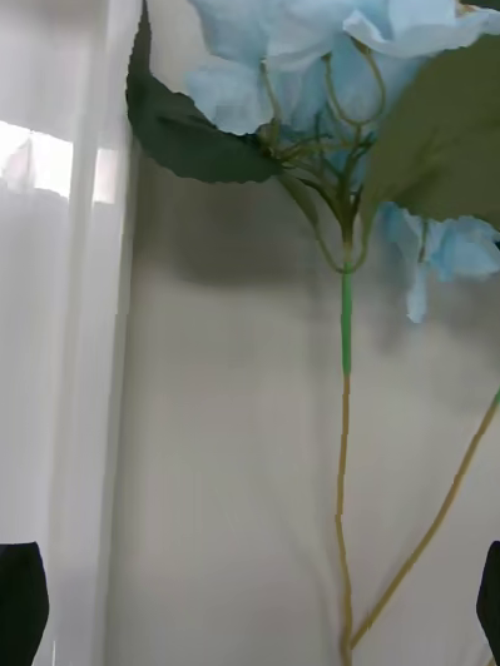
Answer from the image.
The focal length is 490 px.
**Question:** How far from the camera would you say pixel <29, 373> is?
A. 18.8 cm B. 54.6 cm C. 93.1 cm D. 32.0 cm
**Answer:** A

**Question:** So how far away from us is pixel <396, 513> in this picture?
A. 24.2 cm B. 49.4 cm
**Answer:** A

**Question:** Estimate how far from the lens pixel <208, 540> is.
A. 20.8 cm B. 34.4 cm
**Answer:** A

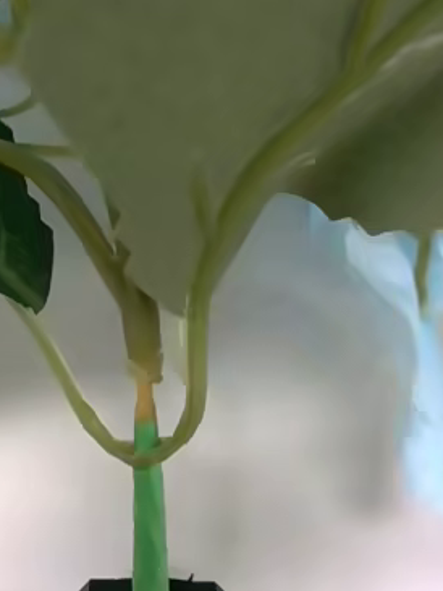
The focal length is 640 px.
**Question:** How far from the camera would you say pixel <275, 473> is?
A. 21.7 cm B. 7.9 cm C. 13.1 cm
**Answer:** C

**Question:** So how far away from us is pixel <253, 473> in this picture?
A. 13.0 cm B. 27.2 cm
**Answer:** A

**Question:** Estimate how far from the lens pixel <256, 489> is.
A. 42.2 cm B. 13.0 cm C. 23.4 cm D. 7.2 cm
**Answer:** B

